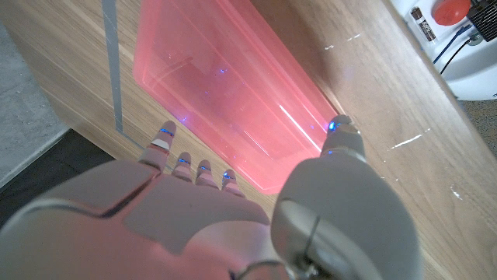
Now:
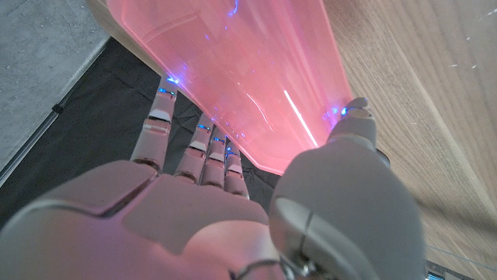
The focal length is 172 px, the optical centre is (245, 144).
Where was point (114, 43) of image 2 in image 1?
[73, 135]
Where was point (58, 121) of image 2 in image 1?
out of view
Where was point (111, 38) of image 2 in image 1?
[71, 130]
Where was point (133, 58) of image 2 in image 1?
[94, 147]
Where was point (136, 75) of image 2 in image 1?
[94, 163]
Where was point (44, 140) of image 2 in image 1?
out of view
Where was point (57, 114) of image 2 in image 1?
out of view
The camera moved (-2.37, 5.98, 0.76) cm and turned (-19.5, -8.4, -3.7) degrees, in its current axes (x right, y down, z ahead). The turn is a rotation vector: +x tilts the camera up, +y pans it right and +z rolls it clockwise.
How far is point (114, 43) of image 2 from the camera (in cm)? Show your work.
Same point in image 1: (73, 135)
Lens distortion: small, but non-square pixels can throw off triangulation
Estimated depth: about 67.4 cm
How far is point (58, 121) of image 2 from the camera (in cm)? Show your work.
Same point in image 1: out of view, so can't triangulate
Estimated depth: about 65.3 cm
